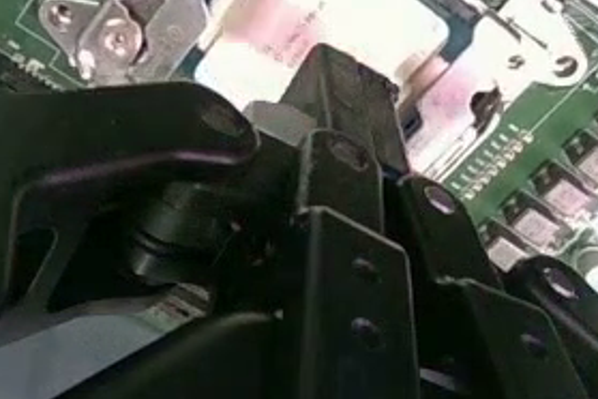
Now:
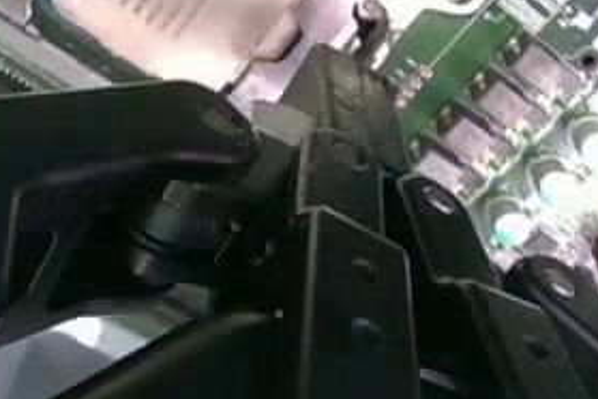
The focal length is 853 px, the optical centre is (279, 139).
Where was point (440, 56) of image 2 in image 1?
[541, 122]
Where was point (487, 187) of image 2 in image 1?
[576, 238]
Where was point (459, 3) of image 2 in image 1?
[562, 76]
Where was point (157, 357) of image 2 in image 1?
on the gripper
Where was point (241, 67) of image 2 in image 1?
hidden
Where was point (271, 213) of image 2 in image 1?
on the gripper
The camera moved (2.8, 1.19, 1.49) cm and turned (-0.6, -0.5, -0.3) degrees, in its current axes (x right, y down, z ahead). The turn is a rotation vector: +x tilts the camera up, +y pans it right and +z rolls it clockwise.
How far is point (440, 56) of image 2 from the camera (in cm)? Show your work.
In image 1: (541, 122)
Lens distortion: small
Without the rotation = (541, 122) rotated by (0.6, 0.5, 0.3) degrees = (549, 114)
Shift in x = 549 - 440 = 109 px
Pixels from centre = 549 - 279 = 270 px
Depth = (focal length · move right - pixels from centre · move ahead) / shift = (853 · 2.8 - 270 · 1.49) / 109 = (2388.4 - 402.3) / 109 = 1986.1 / 109 = 18.2 cm
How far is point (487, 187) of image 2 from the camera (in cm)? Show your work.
In image 1: (576, 238)
Lens distortion: small
Without the rotation = (576, 238) rotated by (0.6, 0.5, 0.3) degrees = (584, 231)
Shift in x = 584 - 487 = 97 px
Pixels from centre = 584 - 279 = 305 px
Depth = (focal length · move right - pixels from centre · move ahead) / shift = (853 · 2.8 - 305 · 1.49) / 97 = (2388.4 - 454.45) / 97 = 1933.95 / 97 = 19.9 cm
